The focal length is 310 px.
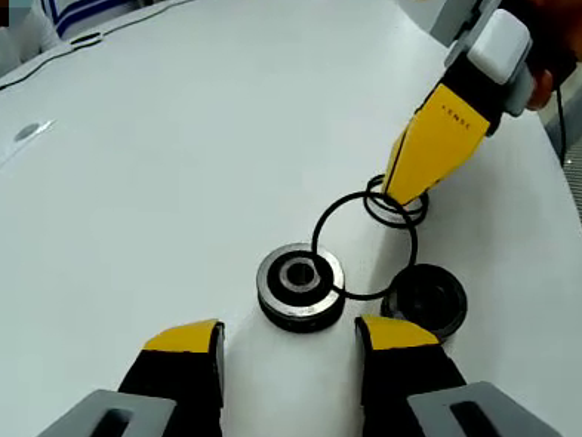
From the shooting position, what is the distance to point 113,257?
6.85 inches

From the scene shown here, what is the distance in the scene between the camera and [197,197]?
0.682 ft

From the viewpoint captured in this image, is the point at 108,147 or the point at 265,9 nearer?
the point at 108,147

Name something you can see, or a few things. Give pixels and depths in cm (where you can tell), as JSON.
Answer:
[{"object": "thin black rubber ring", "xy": [316, 236]}, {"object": "table", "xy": [102, 185], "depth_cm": 21.8}]

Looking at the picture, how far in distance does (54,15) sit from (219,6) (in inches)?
63.27

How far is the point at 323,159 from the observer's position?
0.234m

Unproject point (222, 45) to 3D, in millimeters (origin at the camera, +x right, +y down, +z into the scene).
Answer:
(-110, -275, 440)

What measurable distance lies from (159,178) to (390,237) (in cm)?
16.9

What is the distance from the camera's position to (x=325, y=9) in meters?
0.621

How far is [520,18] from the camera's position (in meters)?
0.097

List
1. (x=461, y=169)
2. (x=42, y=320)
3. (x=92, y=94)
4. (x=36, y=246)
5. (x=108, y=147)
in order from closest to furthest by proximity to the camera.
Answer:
(x=42, y=320) < (x=36, y=246) < (x=461, y=169) < (x=108, y=147) < (x=92, y=94)

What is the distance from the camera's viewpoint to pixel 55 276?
0.161 metres

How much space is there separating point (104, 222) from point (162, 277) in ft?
0.227

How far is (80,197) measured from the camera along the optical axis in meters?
0.209

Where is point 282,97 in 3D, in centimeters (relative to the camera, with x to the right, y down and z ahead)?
(-0.9, -12.3, 30.3)

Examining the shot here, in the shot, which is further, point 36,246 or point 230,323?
point 36,246

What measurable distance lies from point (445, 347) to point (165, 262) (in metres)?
0.159

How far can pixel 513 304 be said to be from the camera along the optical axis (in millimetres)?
144
